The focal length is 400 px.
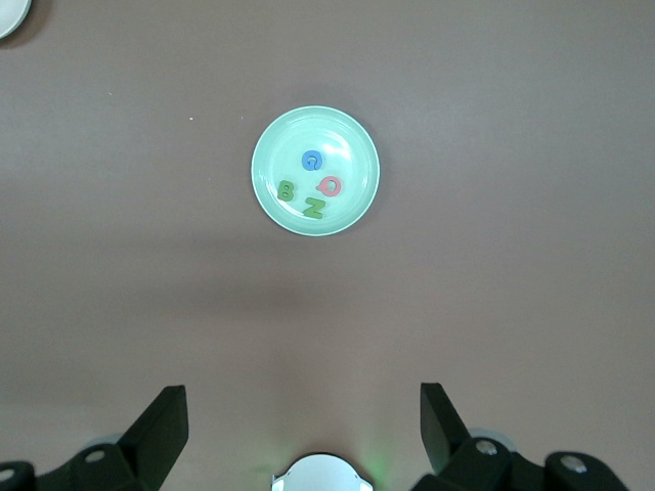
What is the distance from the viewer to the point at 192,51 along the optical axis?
2.001 feet

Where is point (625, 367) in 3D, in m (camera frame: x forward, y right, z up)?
(0.678, 0.512, -0.209)

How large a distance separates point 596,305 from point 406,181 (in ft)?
1.258

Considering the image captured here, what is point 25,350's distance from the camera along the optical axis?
0.717 meters

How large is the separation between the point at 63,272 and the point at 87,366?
0.587ft

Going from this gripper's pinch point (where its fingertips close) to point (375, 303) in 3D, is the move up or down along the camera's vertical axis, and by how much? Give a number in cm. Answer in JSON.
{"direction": "down", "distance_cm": 3.6}

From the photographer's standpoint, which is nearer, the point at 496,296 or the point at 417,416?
the point at 496,296

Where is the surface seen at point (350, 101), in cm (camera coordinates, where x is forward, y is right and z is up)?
(61.4, 3.2, 22.6)

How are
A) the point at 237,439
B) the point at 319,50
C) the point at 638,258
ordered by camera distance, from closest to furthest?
the point at 319,50 < the point at 638,258 < the point at 237,439

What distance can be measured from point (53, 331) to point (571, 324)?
0.911 m

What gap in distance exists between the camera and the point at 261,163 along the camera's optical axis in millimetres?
625

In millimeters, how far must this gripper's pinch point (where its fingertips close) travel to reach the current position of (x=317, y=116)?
518

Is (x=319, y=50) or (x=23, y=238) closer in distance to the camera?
(x=319, y=50)

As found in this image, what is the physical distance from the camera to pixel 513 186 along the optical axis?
0.629 m

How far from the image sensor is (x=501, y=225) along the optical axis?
2.102ft

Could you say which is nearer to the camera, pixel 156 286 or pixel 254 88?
pixel 254 88

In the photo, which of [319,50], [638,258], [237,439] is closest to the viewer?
[319,50]

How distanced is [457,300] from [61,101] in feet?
2.378

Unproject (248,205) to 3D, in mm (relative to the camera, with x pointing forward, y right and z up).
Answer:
(651, -134, 69)

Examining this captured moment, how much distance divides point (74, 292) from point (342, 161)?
1.711ft

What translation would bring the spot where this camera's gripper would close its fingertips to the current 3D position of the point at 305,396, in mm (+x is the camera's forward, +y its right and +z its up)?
(548, -33, -209)

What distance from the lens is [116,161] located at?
2.119 ft

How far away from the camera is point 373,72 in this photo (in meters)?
0.605

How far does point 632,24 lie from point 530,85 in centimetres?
16.2

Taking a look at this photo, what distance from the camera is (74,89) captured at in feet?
2.057

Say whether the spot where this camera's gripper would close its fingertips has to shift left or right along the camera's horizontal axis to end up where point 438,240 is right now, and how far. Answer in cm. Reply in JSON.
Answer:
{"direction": "right", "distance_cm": 18.9}

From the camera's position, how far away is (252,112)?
0.623m
